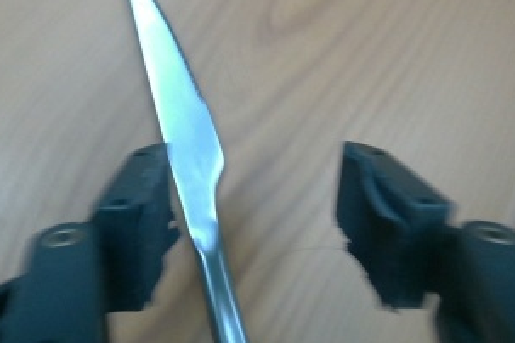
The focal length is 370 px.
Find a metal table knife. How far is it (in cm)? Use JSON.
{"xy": [182, 111], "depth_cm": 15.1}
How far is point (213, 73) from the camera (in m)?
0.156
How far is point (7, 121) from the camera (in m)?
0.142
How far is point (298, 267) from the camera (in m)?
0.144
